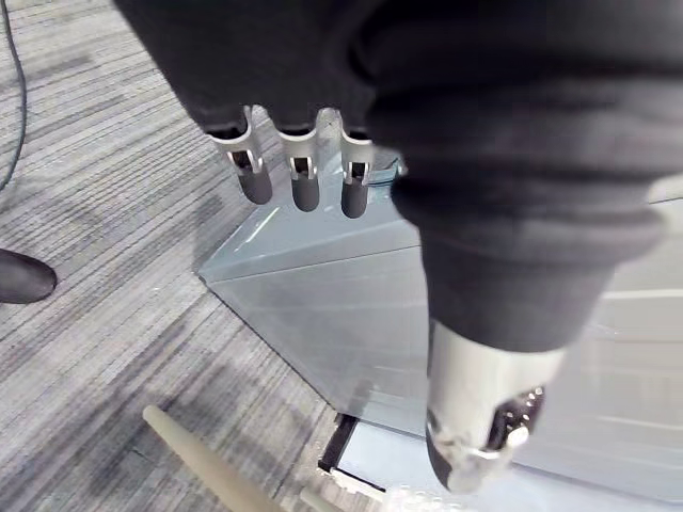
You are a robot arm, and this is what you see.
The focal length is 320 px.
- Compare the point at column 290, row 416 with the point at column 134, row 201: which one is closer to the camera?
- Of the two, the point at column 290, row 416 and the point at column 134, row 201, the one nearest the camera is the point at column 134, row 201.
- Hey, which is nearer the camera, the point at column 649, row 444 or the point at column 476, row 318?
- Measured from the camera, the closer of the point at column 649, row 444 and the point at column 476, row 318 is the point at column 476, row 318.
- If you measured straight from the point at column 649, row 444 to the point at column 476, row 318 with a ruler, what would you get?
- The point at column 649, row 444 and the point at column 476, row 318 are 40.8cm apart.
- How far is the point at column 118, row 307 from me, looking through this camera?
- The point at column 118, row 307 lies at roughly 51.9cm from the camera.
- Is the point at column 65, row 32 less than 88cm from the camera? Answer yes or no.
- Yes
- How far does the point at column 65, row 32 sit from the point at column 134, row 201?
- Straight-line distance, the point at column 134, row 201 to the point at column 65, row 32: 27.8cm.
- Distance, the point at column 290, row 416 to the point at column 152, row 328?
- The distance from the point at column 290, row 416 to the point at column 152, row 328 is 34.2cm.
